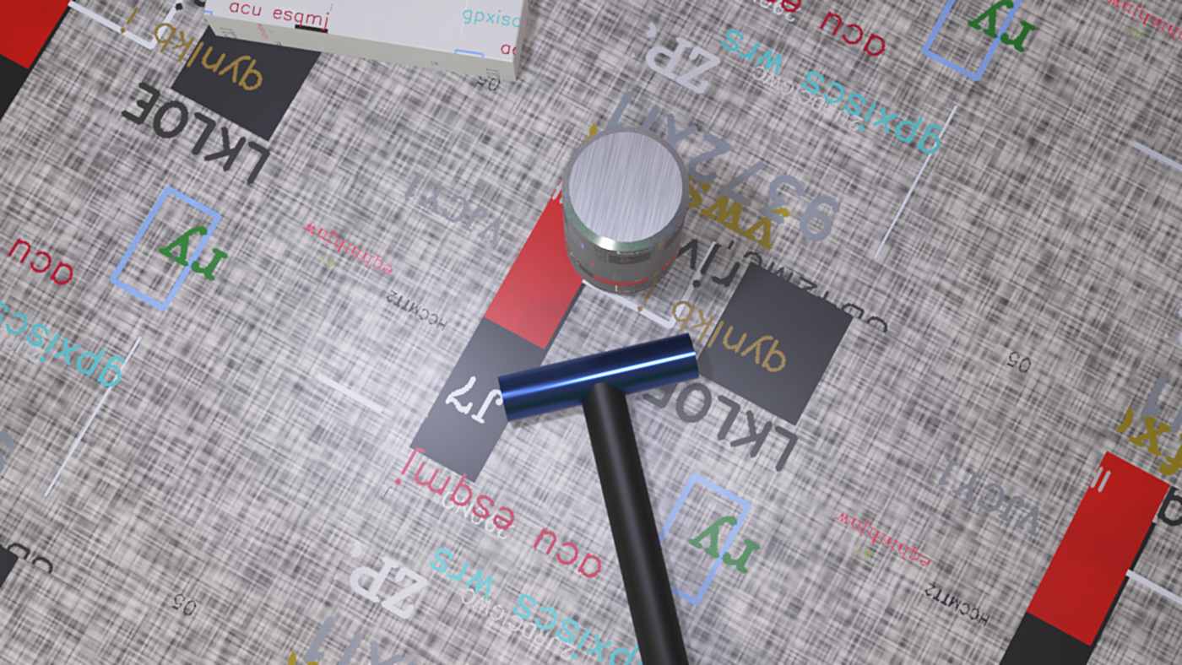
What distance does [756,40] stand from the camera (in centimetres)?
109.3

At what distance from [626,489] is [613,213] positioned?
0.16 meters

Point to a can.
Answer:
[624,208]

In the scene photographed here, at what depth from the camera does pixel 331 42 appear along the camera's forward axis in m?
1.07

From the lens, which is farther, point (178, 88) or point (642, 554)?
point (178, 88)

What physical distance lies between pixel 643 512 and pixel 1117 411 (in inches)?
10.90

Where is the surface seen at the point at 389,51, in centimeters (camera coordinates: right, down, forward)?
(-11.6, -16.2, 107.1)

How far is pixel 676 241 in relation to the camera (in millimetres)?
1000

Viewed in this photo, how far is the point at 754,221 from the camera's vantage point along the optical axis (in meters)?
1.07

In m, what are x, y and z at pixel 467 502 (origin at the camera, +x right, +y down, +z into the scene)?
(-0.070, 0.096, 1.047)

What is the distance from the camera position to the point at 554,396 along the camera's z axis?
103.2 cm

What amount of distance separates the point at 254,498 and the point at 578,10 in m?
0.34

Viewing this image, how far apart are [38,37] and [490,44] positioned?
0.27 meters

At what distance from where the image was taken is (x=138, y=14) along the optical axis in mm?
1097

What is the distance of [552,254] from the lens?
107.1 centimetres

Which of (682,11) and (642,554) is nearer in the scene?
(642,554)

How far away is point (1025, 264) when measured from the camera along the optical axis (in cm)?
106.9
